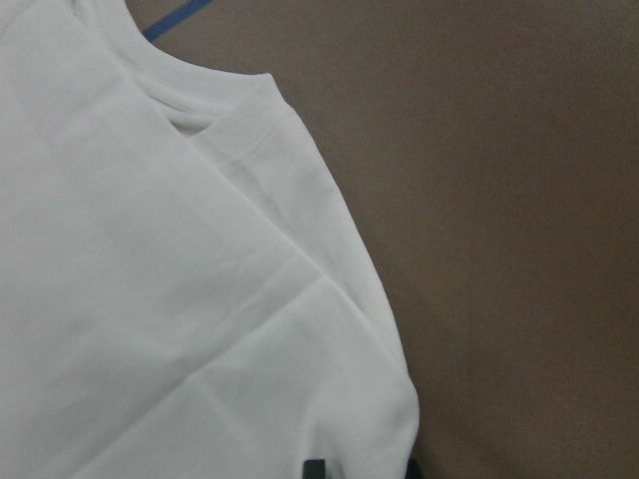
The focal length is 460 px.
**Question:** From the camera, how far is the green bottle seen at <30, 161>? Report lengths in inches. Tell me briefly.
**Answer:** The camera can't see the green bottle from here.

**Question:** Report the depth value at pixel <138, 315>. Report lengths in inches. Tell me briefly.
**Answer:** The range from the camera to pixel <138, 315> is 7.3 inches.

**Question:** Checking: how far is the cloth seen at <150, 300> from my camera right now? Report lengths in inches. Answer in a sentence.
**Answer:** From the viewpoint of this photo, the cloth seen at <150, 300> is 7.3 inches away.

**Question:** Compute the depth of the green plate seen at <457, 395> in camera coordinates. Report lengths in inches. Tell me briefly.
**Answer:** The camera can't see the green plate from here.

**Question:** Is the separation between pixel <50, 411> and the camera under 2.8 inches? Reply YES or NO.
**Answer:** NO

